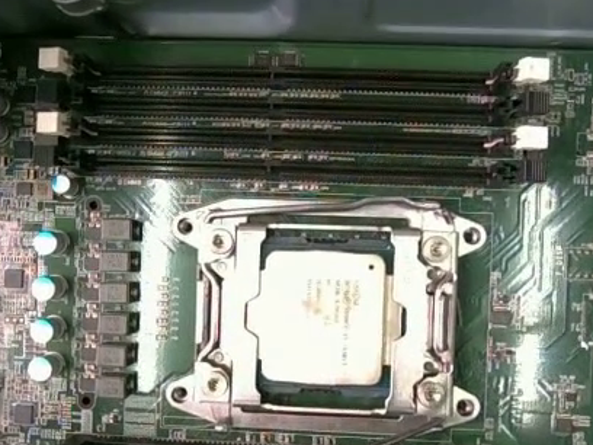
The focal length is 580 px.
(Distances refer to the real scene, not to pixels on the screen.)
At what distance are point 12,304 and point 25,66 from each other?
3.22 inches

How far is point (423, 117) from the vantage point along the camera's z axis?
190 mm

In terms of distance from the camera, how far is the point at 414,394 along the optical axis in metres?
0.180

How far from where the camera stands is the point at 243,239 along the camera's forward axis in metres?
0.185

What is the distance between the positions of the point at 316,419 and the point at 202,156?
95 millimetres

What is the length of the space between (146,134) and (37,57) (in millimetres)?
47

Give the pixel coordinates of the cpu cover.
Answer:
(218, 320)

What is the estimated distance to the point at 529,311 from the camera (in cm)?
18.8

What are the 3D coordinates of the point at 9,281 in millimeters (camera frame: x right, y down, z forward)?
(-97, 20, 191)

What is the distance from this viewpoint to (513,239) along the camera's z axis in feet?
0.623

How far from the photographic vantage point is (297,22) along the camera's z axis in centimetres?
18.6

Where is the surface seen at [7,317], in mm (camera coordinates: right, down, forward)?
(-98, 32, 191)

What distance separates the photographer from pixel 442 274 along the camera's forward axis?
18.4cm

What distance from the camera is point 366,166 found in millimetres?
191

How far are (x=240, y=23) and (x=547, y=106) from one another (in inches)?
3.89
